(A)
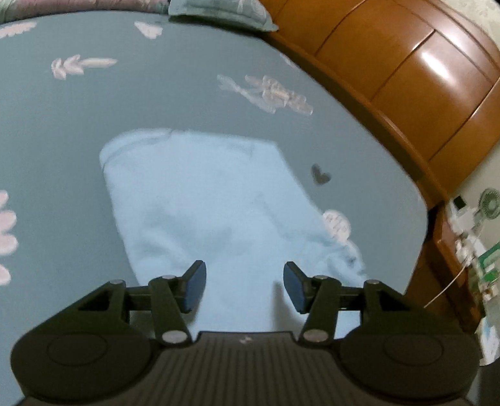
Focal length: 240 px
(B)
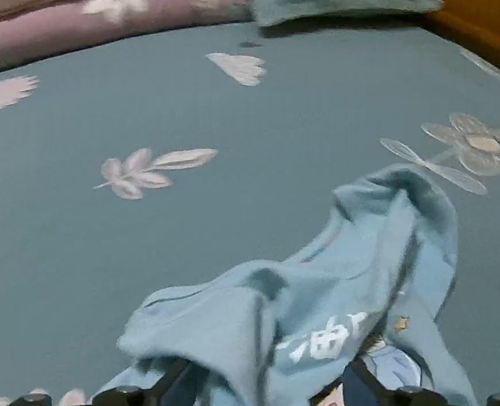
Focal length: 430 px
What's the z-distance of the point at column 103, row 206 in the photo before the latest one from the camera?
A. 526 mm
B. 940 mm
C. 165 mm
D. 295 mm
C.
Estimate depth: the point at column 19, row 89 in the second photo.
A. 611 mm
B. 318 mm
A.
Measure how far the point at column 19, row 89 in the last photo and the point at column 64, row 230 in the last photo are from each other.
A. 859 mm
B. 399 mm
B.
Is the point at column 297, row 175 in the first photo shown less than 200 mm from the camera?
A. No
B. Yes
A.
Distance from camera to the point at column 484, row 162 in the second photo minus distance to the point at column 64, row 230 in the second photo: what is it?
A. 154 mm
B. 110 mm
B.
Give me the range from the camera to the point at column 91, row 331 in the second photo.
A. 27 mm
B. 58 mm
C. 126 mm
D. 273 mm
D.
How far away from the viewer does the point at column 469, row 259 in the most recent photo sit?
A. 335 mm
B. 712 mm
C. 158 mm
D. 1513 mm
A.
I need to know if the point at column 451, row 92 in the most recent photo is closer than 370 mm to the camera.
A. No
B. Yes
A.
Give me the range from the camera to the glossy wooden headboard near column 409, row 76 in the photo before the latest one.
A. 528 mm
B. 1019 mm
A.
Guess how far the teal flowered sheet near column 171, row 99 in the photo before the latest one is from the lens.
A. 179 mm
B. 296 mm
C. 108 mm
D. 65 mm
B.
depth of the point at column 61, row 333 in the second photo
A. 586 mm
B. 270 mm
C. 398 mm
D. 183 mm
B.
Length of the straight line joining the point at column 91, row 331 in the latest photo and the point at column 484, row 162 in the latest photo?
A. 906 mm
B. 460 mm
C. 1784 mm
B.
